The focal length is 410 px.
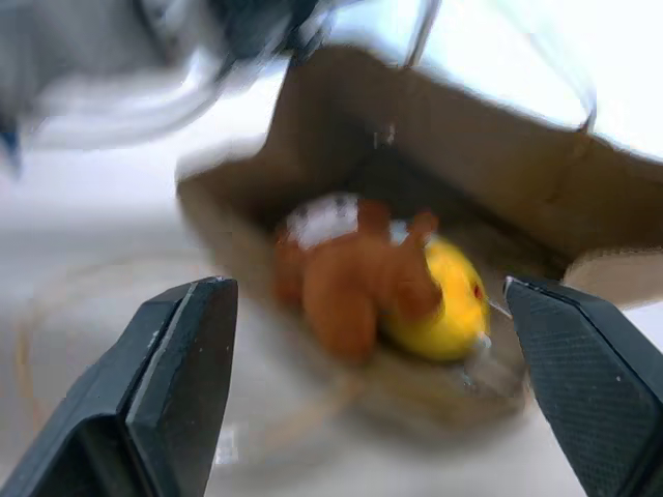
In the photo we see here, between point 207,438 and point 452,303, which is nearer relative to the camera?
point 207,438

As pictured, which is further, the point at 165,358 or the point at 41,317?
the point at 41,317

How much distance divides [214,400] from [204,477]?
0.51 inches

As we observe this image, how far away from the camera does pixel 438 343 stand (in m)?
0.213

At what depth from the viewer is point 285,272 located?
8.35 inches

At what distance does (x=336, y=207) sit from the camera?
23.8 centimetres

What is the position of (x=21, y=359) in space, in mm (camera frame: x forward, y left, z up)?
(223, 169, -61)

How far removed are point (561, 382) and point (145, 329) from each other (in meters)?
0.077

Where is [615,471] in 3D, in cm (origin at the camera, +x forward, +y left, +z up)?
(6.4, -4.6, -3.5)

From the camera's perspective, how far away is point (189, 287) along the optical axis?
0.081 meters

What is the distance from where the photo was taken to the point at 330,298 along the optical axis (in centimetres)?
19.4

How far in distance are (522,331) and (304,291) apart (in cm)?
12.3

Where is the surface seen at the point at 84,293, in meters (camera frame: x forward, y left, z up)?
(0.267, 0.160, -0.029)

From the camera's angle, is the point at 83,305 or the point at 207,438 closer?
the point at 207,438

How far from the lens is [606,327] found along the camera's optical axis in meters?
0.068

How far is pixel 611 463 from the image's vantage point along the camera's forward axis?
0.064 metres

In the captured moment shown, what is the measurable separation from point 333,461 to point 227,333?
5.60 inches

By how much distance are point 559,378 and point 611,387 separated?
15 mm

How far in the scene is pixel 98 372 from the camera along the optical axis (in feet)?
0.200

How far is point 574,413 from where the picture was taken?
73 mm

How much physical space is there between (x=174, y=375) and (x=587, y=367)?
6.8 cm
